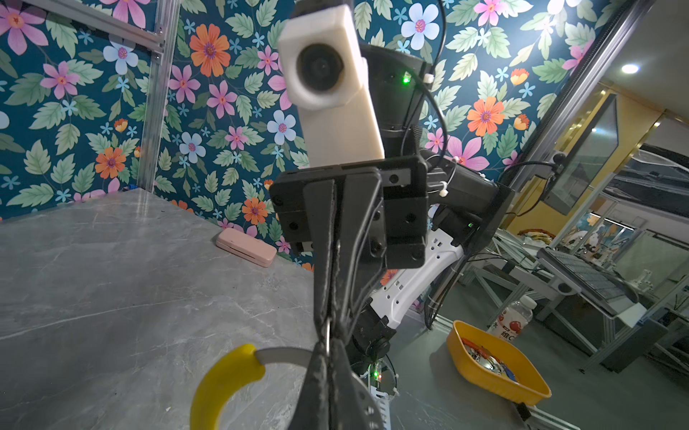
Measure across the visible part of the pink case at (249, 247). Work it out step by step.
Real size ≈ 16.5 cm
Edge pixels: (218, 234), (273, 258)
Size in the image = sqrt((273 - 218)^2 + (258 - 234)^2) = 60 px
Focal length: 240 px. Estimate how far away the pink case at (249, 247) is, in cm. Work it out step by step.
Distance from the camera = focal length * real size / size in the image = 240 * 16.5 / 60 = 66.0 cm
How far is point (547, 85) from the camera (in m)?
0.584
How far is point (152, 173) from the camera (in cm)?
79.8
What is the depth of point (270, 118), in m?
0.704
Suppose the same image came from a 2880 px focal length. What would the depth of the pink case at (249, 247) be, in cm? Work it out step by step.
Distance from the camera = focal length * real size / size in the image = 2880 * 16.5 / 60 = 792.0 cm
